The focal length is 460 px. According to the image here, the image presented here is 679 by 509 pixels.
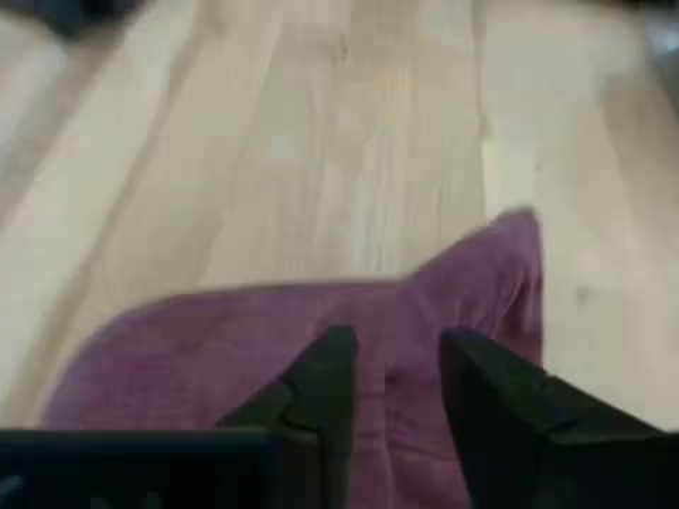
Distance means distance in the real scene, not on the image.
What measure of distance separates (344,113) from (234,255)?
122 mm

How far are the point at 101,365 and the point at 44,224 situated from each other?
0.083 m

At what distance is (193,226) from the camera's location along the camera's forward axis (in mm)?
229

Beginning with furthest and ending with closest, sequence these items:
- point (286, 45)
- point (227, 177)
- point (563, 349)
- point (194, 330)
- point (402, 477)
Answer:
point (286, 45) > point (227, 177) > point (563, 349) > point (194, 330) > point (402, 477)

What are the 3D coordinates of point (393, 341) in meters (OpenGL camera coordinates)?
(0.024, -0.038, -0.199)

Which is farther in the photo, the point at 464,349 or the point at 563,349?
the point at 563,349

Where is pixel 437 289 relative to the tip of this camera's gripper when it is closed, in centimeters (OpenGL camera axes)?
(3.3, 0.3, -10.9)

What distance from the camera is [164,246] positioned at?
0.221 meters

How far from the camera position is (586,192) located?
0.915 feet

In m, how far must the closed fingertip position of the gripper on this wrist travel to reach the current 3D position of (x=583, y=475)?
0.061

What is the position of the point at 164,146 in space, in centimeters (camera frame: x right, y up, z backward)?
(-9.6, 5.9, -25.4)

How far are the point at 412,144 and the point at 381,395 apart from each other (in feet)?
0.523

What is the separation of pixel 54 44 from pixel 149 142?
0.103 meters

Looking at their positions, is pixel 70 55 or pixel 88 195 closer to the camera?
pixel 88 195

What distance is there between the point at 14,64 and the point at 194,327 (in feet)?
0.680

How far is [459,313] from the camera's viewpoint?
213 mm

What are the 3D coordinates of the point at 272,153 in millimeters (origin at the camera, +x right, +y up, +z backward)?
(-38, 57, -262)

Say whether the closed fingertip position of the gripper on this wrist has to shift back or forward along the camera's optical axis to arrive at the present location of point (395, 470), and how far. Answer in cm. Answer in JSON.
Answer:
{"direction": "forward", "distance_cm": 6.4}

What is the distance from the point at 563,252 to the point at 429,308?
0.318ft

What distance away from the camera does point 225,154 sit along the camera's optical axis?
25.7 centimetres

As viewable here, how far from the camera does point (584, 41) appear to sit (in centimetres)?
37.5

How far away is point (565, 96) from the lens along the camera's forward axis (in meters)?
0.330

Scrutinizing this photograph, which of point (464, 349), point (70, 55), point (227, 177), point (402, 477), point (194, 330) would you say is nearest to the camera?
point (464, 349)

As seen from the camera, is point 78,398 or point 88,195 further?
point 88,195

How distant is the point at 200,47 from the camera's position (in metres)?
0.304

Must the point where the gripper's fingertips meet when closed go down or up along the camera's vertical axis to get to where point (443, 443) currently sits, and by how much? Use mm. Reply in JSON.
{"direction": "down", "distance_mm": 56}

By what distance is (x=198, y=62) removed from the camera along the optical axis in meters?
0.295
